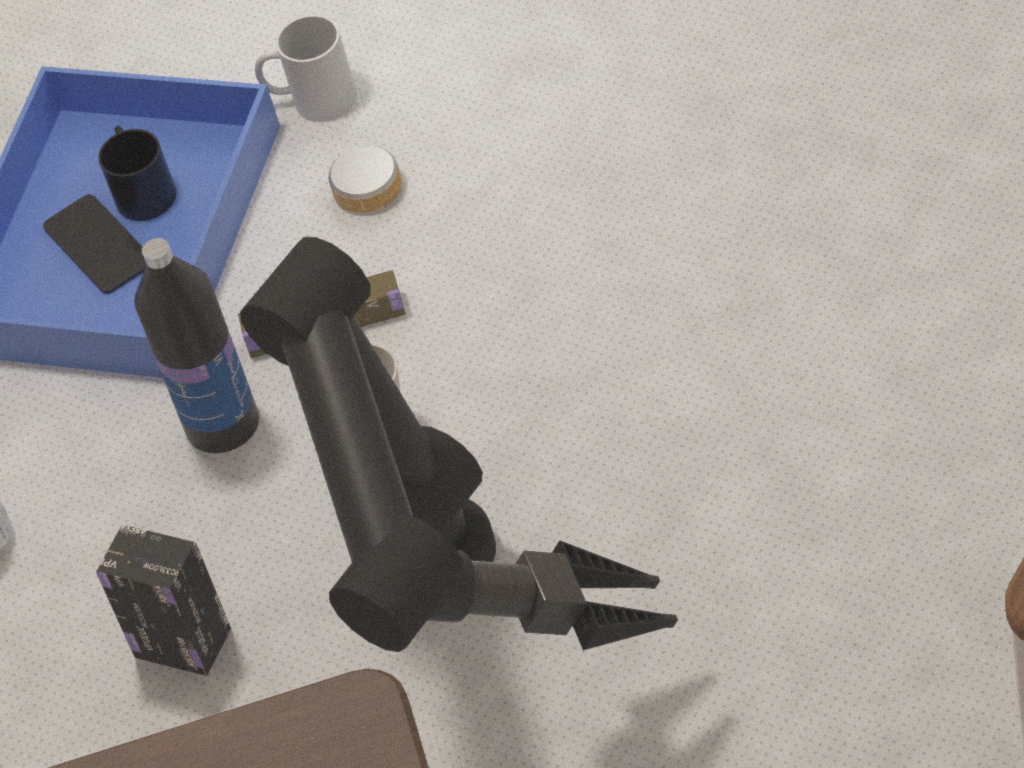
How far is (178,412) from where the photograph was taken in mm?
3924

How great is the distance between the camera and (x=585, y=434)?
12.734 ft

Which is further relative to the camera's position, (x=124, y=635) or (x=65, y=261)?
(x=65, y=261)

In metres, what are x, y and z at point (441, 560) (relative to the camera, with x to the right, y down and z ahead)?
(-0.069, 0.173, 3.387)

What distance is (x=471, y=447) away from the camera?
3897mm

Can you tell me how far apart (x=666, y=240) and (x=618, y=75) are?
0.913ft

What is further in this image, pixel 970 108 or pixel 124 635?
pixel 970 108

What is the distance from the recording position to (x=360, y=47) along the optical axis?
4.321m

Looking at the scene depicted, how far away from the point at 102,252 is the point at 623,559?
0.811 meters

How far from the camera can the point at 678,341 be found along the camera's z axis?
3.942 m

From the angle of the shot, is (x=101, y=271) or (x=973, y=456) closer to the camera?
(x=973, y=456)

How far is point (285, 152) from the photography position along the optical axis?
13.880 feet

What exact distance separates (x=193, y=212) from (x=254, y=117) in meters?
0.137

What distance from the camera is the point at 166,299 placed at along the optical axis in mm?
3763

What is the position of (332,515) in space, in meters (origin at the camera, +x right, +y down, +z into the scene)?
(-0.201, 0.147, 3.871)

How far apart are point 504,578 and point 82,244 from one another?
0.962 metres

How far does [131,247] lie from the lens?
416.1 centimetres
